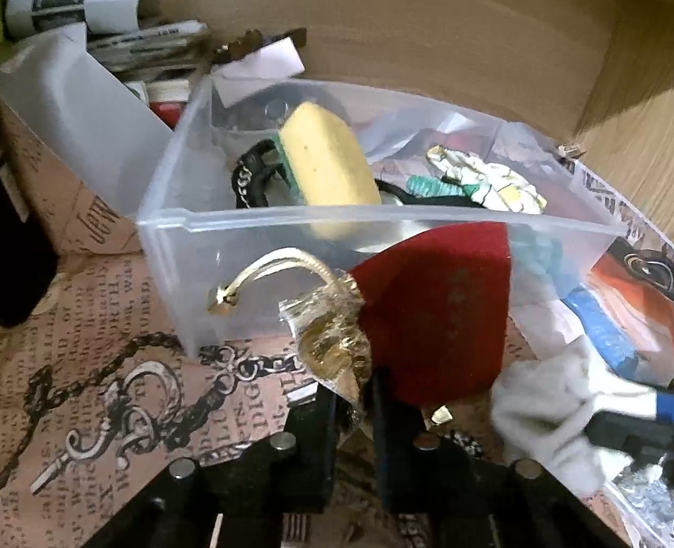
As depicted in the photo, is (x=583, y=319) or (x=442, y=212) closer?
(x=442, y=212)

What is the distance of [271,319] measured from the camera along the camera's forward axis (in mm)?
143

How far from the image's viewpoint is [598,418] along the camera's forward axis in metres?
0.081

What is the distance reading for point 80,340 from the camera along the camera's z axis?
5.38 inches

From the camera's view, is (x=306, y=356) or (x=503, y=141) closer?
(x=306, y=356)

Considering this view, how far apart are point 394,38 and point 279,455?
0.368 m

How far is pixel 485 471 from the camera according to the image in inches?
2.43

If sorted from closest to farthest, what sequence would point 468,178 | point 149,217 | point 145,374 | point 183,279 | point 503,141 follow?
1. point 149,217
2. point 183,279
3. point 145,374
4. point 468,178
5. point 503,141

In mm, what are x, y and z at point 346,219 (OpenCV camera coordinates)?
(3, -17, 101)

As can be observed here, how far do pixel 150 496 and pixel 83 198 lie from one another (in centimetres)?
15.2

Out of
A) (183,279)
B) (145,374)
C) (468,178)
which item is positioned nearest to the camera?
(183,279)

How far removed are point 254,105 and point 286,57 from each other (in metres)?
0.057

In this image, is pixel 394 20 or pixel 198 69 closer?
pixel 198 69

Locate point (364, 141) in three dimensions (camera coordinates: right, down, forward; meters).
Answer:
(0.022, -0.110, 0.258)

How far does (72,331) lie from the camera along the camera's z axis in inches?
5.48

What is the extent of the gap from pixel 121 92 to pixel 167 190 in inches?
5.68

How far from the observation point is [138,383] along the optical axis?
5.08 inches

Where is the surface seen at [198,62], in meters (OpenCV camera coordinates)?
(-0.102, -0.155, 0.189)

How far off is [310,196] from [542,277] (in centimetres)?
14.2

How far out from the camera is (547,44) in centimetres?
28.3

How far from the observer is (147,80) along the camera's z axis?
0.176 metres

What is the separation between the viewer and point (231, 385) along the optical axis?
0.137 metres

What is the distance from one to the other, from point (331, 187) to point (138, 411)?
0.134 metres
